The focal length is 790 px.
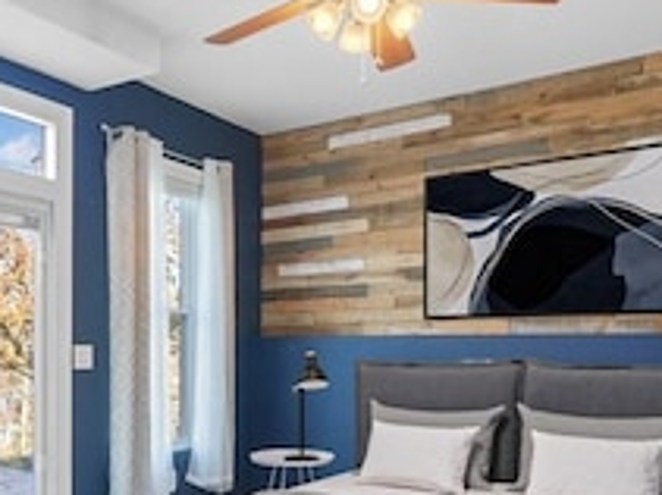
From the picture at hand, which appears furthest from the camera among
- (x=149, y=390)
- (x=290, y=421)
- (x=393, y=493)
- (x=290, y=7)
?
(x=290, y=421)

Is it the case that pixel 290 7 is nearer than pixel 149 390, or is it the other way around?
pixel 290 7

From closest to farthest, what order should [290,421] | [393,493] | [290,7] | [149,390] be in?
[290,7] < [393,493] < [149,390] < [290,421]

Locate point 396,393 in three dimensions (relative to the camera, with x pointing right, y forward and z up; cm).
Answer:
(35, 446, -84)

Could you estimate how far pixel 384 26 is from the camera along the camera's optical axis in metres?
2.68

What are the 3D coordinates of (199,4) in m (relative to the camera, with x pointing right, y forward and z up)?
(-0.59, 3.58, 1.03)

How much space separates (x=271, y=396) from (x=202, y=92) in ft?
6.55

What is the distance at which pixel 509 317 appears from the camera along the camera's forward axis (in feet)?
14.7

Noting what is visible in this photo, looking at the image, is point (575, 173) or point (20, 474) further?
point (575, 173)

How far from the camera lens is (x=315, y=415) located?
5038mm

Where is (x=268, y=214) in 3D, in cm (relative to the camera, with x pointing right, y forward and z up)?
(-46, 545, 20)

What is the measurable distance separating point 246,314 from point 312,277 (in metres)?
0.51

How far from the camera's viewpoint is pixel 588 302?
4.27m

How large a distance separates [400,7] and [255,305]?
3.06 meters

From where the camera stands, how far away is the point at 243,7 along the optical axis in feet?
11.9

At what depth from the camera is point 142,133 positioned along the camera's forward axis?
14.4 feet

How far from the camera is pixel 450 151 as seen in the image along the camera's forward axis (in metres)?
4.79

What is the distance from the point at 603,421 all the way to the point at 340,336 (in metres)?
1.82

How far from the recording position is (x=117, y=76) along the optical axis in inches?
155

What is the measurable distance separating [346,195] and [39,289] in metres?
2.07

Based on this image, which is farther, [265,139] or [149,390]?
[265,139]

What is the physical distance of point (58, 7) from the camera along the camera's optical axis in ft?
11.0

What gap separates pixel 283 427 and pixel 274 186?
1.62 m
